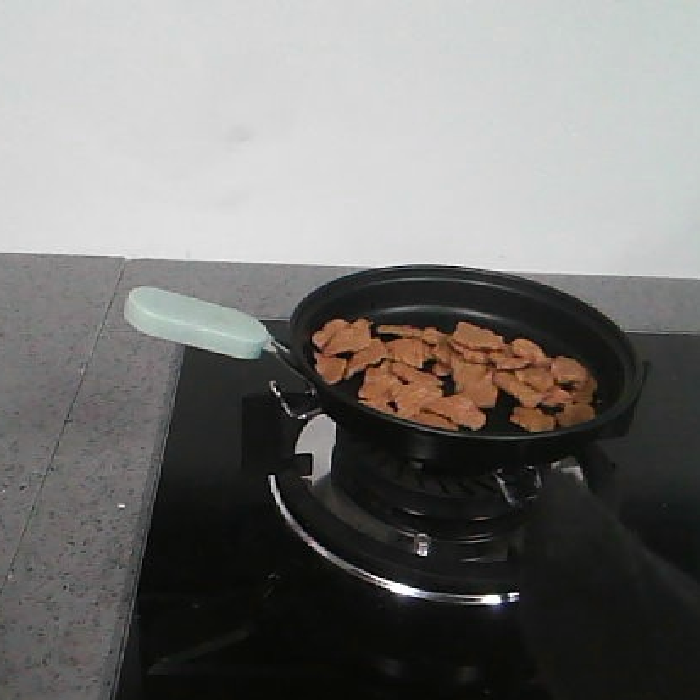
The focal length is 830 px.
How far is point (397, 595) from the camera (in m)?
0.374
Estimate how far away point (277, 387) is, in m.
0.395
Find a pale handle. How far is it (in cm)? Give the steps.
Pixel: (165, 314)
Edge pixels: (125, 304), (268, 342)
Size in the image = √((268 − 125)² + (342 − 304)²) = 148 px
Real size ≈ 6.4 cm
Distance = focal length × real size ÷ size in the image = 830 × 6.4 ÷ 148 = 35.9 cm
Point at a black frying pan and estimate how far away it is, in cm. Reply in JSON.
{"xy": [405, 295], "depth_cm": 47.0}
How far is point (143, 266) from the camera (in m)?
0.660
